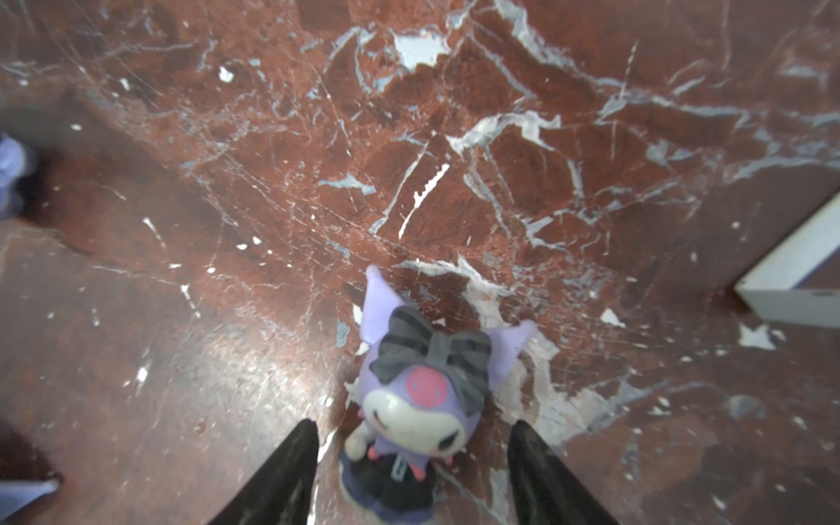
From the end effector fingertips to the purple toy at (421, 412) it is 26 millimeters.
